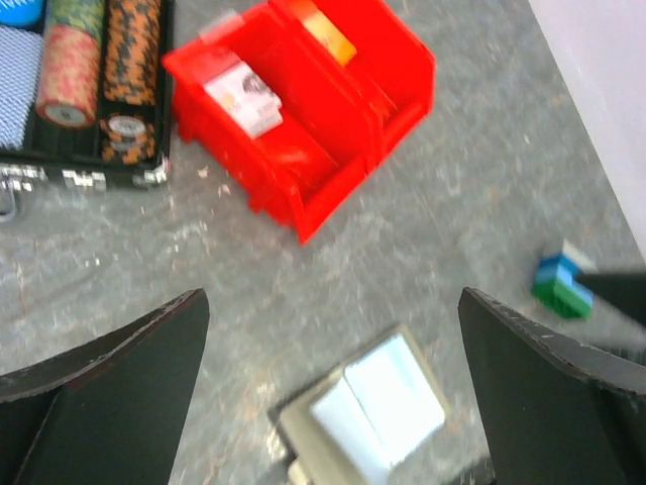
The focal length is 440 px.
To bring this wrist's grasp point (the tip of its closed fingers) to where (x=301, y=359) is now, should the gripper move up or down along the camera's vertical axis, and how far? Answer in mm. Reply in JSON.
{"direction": "down", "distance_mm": 86}

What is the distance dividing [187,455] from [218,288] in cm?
13.3

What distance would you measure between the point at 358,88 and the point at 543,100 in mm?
397

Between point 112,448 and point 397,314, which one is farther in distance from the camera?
point 397,314

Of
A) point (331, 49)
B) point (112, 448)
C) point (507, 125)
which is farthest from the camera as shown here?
point (507, 125)

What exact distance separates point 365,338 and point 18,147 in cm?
32.4

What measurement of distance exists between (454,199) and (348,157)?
6.06 inches

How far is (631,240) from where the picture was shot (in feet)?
2.10

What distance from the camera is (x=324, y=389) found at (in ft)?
1.28

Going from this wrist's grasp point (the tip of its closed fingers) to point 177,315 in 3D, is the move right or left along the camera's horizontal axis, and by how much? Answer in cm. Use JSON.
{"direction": "left", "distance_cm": 4.3}

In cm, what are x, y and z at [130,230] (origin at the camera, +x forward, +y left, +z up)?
(36.8, 15.9, 1.0)

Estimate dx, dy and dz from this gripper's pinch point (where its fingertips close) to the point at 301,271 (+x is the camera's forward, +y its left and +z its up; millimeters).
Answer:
(268, 24, -8)

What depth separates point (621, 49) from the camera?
2.080 feet

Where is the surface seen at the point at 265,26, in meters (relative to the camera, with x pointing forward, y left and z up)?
(0.396, 0.051, 0.194)

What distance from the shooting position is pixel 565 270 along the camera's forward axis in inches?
20.36

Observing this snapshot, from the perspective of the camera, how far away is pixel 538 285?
1.723 feet

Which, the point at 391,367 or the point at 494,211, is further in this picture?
the point at 494,211

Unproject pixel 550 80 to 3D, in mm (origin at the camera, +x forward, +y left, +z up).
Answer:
(668, -356, 254)

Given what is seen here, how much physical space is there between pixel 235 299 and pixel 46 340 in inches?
5.56

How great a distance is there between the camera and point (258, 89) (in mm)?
432

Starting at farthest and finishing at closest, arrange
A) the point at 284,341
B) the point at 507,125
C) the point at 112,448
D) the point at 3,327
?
the point at 507,125
the point at 284,341
the point at 3,327
the point at 112,448

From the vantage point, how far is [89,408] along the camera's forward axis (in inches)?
3.09

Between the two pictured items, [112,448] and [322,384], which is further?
[322,384]

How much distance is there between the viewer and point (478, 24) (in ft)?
2.08

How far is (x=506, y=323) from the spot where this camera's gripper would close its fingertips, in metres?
0.06

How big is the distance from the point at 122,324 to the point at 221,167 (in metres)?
0.16

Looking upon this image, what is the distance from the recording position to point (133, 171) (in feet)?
1.13
